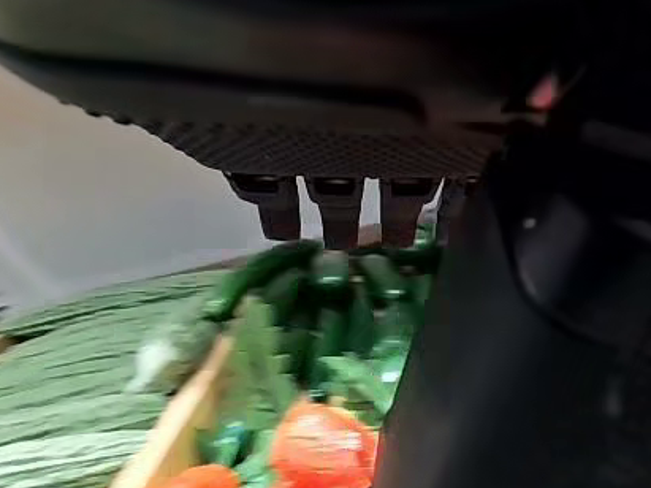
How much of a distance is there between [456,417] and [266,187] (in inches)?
3.51

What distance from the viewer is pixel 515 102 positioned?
0.052 m

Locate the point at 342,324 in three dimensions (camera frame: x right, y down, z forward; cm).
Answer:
(1.6, 7.1, 41.5)

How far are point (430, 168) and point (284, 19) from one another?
0.042m

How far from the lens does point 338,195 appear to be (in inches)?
5.08

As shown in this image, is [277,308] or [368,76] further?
[277,308]

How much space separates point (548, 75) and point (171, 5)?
0.036 m

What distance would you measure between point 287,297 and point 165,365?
0.139 m

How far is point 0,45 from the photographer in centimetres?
5.5

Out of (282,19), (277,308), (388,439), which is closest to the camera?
(282,19)

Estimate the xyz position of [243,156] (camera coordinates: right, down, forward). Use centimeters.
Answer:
(-1.4, -1.4, 8.5)

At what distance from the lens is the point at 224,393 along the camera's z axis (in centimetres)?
33.2

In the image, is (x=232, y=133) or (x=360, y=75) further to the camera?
(x=232, y=133)

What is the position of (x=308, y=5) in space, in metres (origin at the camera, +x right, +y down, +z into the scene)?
(-0.001, -0.021, 0.045)

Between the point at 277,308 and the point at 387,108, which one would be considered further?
the point at 277,308

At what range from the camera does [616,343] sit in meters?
0.042

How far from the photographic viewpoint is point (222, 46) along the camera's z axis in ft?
0.163

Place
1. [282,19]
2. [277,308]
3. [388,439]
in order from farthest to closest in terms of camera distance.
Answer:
1. [277,308]
2. [388,439]
3. [282,19]

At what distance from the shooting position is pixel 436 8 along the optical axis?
44mm

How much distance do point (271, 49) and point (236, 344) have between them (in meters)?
0.358

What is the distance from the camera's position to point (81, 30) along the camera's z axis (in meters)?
0.051

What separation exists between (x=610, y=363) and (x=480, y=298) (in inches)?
0.55

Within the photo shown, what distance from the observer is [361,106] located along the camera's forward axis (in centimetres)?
5.6
